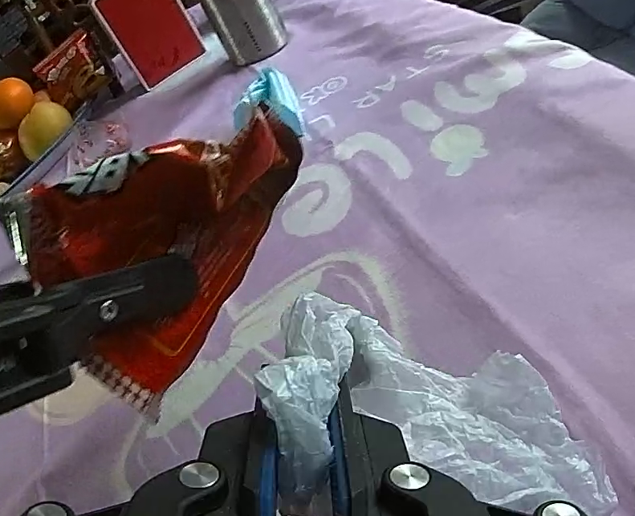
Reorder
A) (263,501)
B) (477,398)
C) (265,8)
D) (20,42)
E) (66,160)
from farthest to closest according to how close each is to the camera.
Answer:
(20,42) > (66,160) > (265,8) > (477,398) > (263,501)

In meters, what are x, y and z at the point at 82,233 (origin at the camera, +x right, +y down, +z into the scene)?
(-0.071, -0.007, 0.137)

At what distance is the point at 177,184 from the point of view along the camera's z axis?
0.148 meters

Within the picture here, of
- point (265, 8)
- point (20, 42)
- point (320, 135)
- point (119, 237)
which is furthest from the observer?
point (20, 42)

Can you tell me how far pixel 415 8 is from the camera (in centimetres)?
41.4

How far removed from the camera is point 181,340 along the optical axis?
0.510 ft

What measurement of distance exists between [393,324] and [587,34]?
2.748ft

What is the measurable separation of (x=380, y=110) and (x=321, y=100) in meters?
0.065

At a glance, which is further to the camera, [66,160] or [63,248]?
[66,160]

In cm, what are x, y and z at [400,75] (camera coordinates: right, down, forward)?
(6.3, -13.6, 34.7)

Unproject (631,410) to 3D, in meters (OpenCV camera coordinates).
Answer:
(0.107, 0.051, 0.137)

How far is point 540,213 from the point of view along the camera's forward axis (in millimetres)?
215

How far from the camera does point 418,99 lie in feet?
1.037

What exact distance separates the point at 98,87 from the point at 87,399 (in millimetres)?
502

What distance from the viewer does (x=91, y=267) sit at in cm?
14.0

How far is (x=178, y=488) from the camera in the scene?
7.4cm

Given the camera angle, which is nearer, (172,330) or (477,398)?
(477,398)

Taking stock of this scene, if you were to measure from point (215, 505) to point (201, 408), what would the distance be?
153mm

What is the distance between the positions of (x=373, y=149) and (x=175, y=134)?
227 mm

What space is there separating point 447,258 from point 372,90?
0.181 meters

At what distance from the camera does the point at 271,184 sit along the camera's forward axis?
161 mm

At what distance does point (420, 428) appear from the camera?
11.1cm

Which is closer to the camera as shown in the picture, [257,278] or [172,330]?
[172,330]
